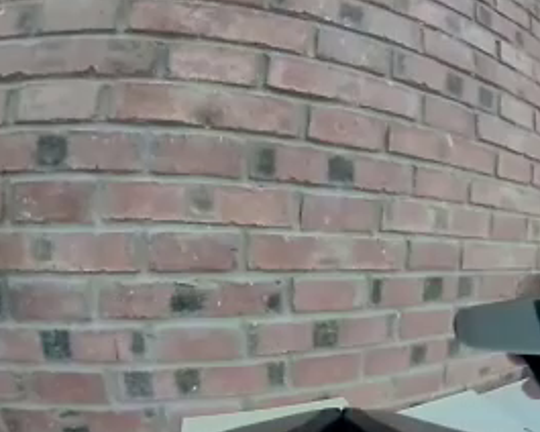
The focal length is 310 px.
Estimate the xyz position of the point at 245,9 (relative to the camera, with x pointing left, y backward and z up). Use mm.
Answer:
(43, -393, 277)

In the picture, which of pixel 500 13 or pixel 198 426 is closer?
pixel 198 426

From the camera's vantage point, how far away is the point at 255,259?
40.0 centimetres

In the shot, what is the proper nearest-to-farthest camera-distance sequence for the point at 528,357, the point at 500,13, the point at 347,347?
the point at 528,357 < the point at 347,347 < the point at 500,13

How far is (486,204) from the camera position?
1.542ft

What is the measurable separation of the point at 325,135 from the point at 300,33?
0.148 metres

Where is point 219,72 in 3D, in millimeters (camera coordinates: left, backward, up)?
(68, -390, 181)

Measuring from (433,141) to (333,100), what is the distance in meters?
0.177

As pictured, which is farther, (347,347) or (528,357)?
(347,347)

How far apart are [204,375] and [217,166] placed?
0.275 meters

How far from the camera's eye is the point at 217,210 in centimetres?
39.2

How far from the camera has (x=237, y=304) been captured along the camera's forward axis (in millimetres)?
398

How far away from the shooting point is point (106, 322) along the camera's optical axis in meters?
0.369

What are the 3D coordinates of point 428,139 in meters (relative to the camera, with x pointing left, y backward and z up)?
(-0.245, -0.445, 0.130)

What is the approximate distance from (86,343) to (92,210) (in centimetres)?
16.5

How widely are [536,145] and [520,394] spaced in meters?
0.545

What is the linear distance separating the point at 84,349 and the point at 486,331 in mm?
441

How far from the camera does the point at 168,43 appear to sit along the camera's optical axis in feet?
1.241

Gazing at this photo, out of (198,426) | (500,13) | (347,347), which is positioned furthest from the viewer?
(500,13)

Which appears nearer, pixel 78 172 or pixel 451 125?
pixel 78 172

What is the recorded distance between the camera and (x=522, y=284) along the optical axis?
497 millimetres

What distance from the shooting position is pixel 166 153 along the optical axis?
0.381m

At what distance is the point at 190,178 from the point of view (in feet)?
1.271
